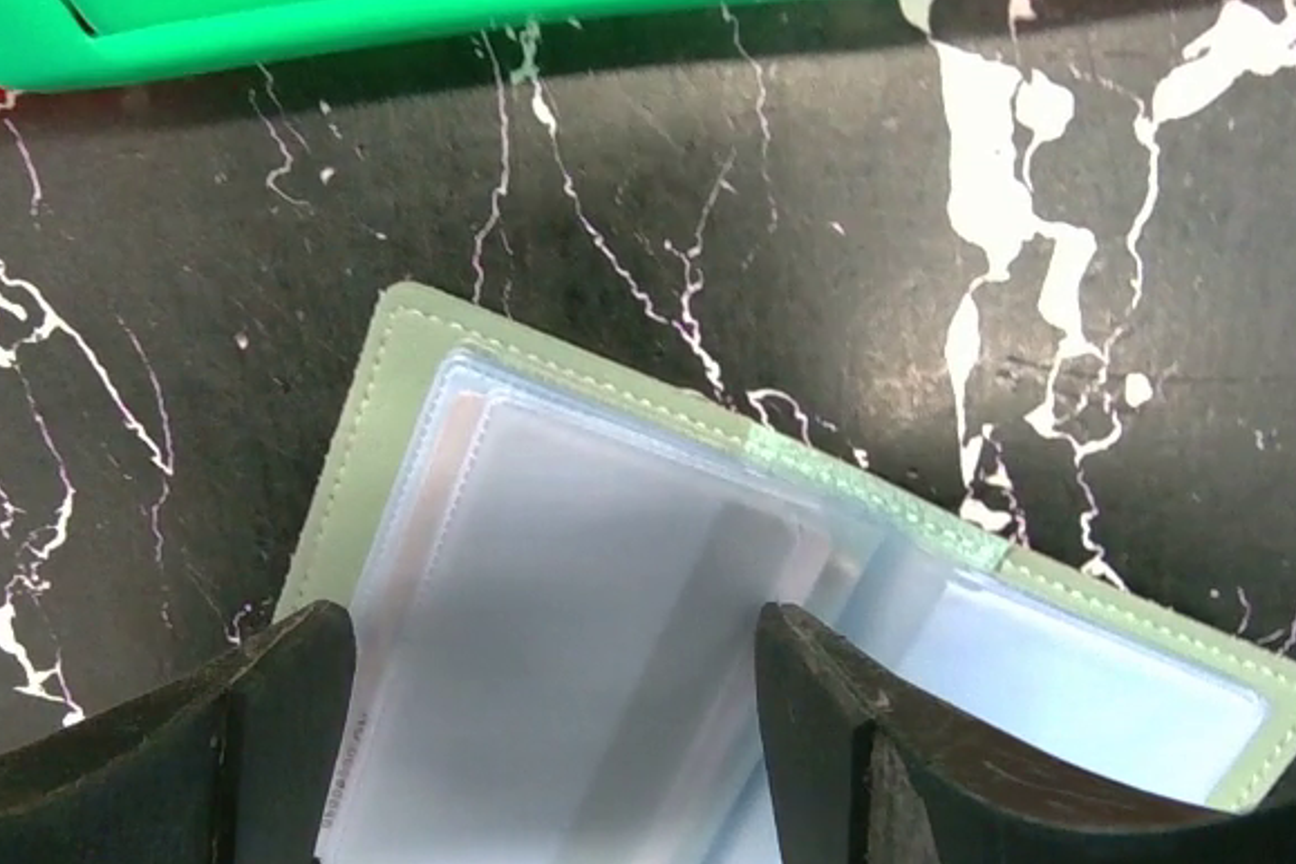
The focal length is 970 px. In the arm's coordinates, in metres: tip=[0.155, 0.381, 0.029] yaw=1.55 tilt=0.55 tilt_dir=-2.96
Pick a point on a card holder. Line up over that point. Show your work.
Card holder: at (565, 522)
Going straight down, the gripper lands at: (556, 596)
Offset right in the image ≈ 0.001 m
Offset up in the image ≈ 0.013 m
Image right, in the arm's axes = (cos(yaw), sin(yaw)) = (cos(1.55), sin(1.55)) = (0.021, 1.000)
Image up, in the arm's axes = (-sin(yaw), cos(yaw)) = (-1.000, 0.021)
Move = offset right × image right + offset up × image up = 0.001 × (0.021, 1.000) + 0.013 × (-1.000, 0.021) = (-0.013, 0.001) m
New position = tip + move = (0.155, 0.381) + (-0.013, 0.001) = (0.142, 0.382) m
Distance to move = √((-0.013)² + 0.001²) = 0.013 m
Lined up already (within 0.02 m)? 0.013 < 0.02, so yes
